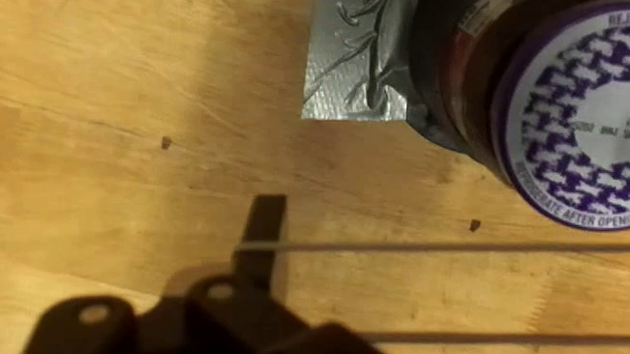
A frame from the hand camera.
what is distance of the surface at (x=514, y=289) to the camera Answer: The camera is 35.9 cm from the surface at (x=514, y=289).
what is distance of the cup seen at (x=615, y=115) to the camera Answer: The camera is 18.8 cm from the cup seen at (x=615, y=115).
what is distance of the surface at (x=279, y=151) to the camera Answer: The camera is 32.9 cm from the surface at (x=279, y=151).
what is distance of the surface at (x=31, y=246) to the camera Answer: The camera is 34.2 cm from the surface at (x=31, y=246).
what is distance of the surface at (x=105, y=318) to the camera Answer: The camera is 11.0 cm from the surface at (x=105, y=318).
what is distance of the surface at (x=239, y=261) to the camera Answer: The camera is 13.1 cm from the surface at (x=239, y=261).
